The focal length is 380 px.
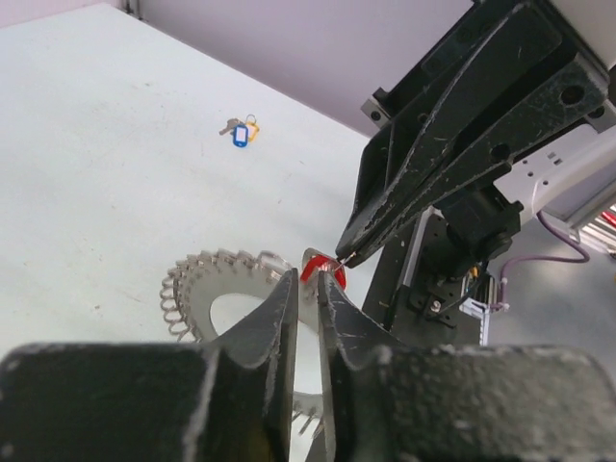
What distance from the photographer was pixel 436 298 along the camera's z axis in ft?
1.63

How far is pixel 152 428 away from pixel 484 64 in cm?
17.0

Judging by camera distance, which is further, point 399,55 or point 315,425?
point 399,55

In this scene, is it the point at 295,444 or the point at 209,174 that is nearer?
the point at 295,444

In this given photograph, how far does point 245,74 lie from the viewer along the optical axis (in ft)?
2.46

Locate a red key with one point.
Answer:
(331, 270)

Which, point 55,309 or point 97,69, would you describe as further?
point 97,69

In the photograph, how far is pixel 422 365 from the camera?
1.42 inches

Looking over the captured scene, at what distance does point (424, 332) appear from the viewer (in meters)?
0.47

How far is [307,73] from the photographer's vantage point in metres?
0.78

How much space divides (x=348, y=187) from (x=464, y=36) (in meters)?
0.45

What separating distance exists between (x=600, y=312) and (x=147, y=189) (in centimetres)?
71.4

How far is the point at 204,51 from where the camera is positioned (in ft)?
2.74

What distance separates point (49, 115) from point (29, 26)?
243mm

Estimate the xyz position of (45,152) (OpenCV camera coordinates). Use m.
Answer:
(-0.340, -0.104, 0.476)

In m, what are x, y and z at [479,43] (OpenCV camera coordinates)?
(0.071, -0.080, 0.157)

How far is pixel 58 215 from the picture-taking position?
1.393 ft

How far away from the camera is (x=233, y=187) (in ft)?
1.75
